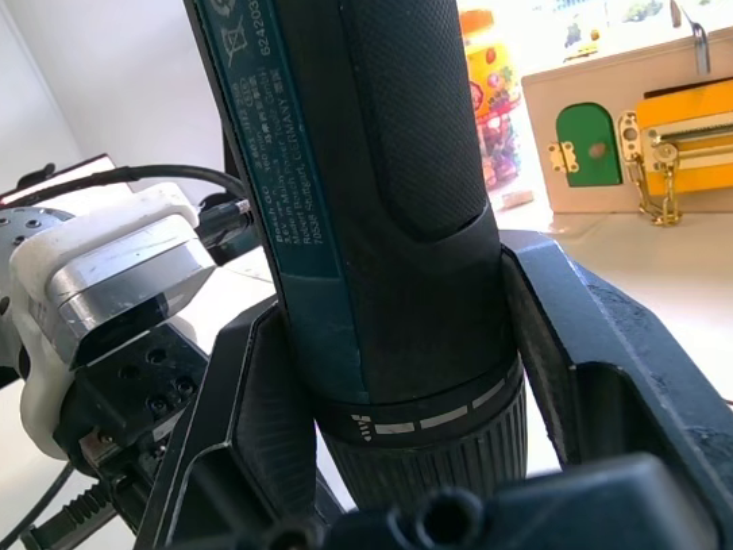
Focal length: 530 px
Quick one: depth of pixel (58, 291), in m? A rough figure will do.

Close to 0.12 m.

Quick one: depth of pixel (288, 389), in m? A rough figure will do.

Close to 0.08 m.

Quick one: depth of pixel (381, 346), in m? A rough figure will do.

Close to 0.08 m.

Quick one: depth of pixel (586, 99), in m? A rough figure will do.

Close to 0.41 m.

